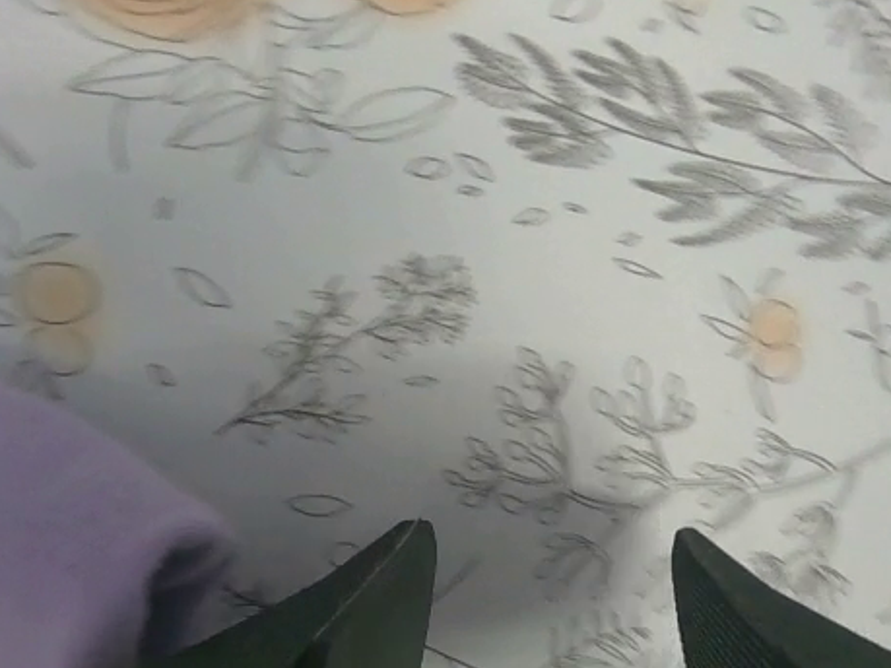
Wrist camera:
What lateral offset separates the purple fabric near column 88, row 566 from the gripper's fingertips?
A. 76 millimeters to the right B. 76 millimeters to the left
B. 76 millimeters to the left

